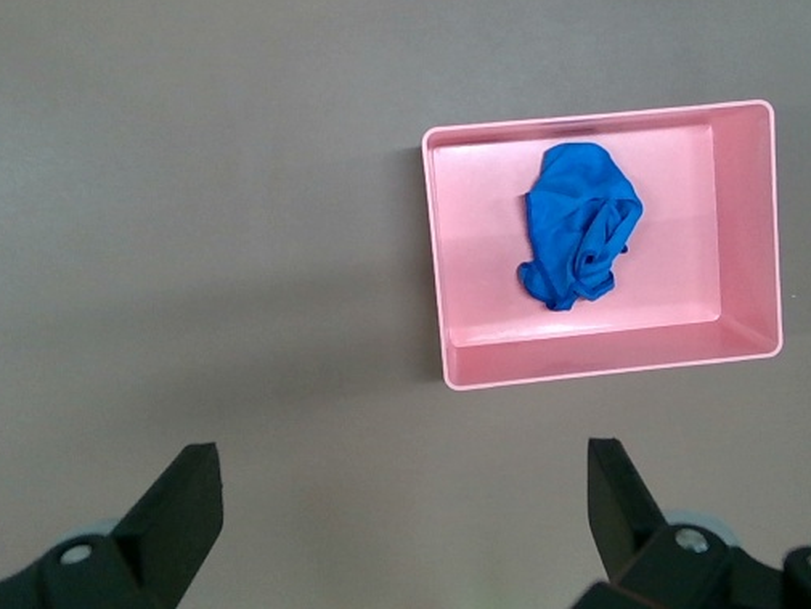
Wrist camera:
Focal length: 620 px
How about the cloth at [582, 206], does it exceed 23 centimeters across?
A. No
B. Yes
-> A
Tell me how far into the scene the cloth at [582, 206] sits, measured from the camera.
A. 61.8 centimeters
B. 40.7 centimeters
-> A
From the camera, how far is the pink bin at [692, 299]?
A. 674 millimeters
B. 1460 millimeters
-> A
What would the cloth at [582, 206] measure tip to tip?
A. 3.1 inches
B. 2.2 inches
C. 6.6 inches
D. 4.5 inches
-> C
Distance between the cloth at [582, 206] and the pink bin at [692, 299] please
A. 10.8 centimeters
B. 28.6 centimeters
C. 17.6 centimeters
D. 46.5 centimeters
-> C
